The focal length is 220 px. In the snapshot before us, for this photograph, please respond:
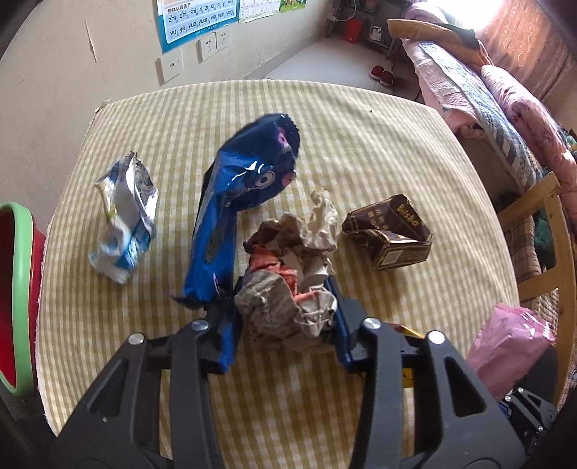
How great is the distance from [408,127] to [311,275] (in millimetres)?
255

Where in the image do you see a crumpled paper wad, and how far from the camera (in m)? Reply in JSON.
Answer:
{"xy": [285, 299], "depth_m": 0.086}

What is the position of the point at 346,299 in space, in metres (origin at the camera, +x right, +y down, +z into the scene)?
(0.027, 0.033, 0.095)

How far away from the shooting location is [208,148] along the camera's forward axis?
18.3cm

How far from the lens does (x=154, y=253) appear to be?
13.8 cm

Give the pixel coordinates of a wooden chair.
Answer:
[563, 246]

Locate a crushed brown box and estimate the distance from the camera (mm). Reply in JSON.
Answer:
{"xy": [390, 235], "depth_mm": 126}

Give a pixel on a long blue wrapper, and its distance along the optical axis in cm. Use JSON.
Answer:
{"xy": [231, 202], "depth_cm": 10.9}

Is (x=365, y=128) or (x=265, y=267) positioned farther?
(x=365, y=128)

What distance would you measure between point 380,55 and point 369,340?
245.0cm

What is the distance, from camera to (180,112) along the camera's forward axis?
0.202 meters

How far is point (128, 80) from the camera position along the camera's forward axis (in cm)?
35.0

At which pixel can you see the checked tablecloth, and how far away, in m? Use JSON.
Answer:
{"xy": [361, 137], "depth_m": 0.215}

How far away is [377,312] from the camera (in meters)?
0.141

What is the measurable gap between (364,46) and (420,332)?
2.507m

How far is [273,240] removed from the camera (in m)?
0.111

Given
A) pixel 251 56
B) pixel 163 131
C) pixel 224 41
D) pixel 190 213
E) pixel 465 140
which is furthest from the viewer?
pixel 251 56

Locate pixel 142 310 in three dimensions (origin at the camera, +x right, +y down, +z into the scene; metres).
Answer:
(-0.099, 0.057, 0.120)

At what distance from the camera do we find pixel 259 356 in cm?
12.1

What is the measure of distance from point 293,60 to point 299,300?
1564 millimetres

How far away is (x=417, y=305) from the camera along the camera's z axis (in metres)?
0.146

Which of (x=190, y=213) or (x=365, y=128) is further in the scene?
(x=365, y=128)
